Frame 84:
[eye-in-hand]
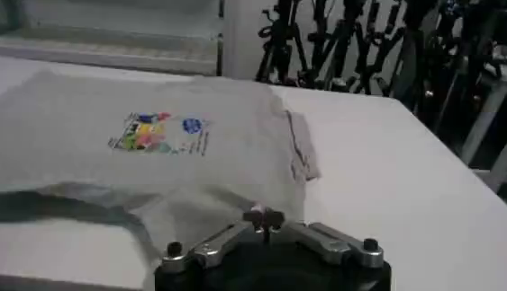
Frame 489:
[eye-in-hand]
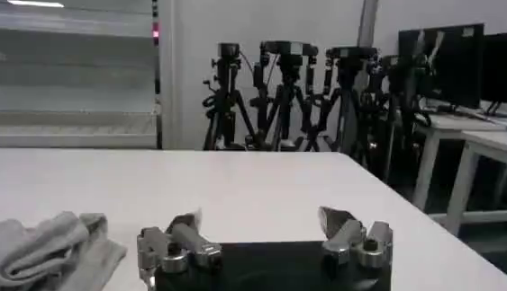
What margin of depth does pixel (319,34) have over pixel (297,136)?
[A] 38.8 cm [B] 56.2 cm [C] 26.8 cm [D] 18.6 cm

C

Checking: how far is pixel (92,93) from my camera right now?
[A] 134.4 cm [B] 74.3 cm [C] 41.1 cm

A

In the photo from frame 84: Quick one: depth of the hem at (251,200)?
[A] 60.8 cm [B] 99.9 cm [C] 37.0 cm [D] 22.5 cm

C

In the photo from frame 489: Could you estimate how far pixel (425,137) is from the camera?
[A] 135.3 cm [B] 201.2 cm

A

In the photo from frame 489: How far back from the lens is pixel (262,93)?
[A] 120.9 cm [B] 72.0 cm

A

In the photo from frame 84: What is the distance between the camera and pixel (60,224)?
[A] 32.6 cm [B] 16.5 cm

A

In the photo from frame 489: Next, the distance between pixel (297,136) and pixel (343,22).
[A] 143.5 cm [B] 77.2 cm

B

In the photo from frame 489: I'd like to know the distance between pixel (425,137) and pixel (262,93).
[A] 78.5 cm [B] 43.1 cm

A

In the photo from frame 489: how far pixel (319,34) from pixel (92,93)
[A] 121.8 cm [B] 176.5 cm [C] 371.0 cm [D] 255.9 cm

A

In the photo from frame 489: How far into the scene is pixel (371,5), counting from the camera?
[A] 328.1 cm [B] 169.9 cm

B

